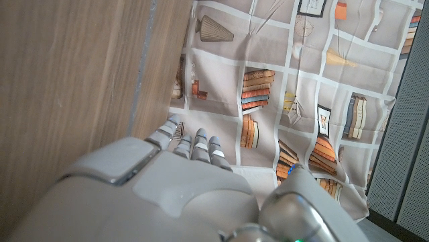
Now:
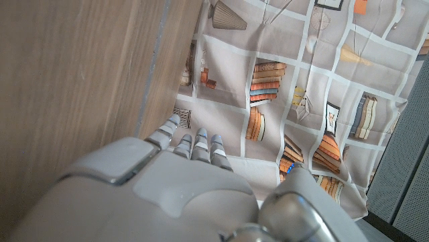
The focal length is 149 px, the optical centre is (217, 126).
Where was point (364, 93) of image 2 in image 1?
[353, 93]
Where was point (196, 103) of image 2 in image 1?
[189, 114]
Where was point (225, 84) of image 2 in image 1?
[216, 94]
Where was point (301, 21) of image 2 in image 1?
[285, 30]
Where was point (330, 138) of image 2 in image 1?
[324, 140]
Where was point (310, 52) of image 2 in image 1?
[296, 58]
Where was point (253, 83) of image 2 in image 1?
[243, 91]
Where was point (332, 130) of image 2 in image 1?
[325, 132]
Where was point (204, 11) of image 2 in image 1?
[191, 26]
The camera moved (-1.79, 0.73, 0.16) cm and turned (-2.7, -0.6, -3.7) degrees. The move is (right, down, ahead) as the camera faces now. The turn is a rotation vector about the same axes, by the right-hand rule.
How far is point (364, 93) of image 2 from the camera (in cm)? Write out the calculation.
Match in image 1: (353, 93)
Lens distortion: small
Corrected for the turn = (353, 93) rotated by (2.7, 0.6, 3.7) degrees = (359, 94)
Parallax in x = 359 - 364 = -5 px, too small to triangulate
Depth: about 57.6 cm
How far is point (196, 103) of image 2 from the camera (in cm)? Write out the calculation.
Match in image 1: (189, 114)
Lens distortion: small
Corrected for the turn = (189, 114) rotated by (2.7, 0.6, 3.7) degrees = (192, 105)
Parallax in x = 192 - 196 = -4 px, too small to triangulate
Depth: about 52.8 cm
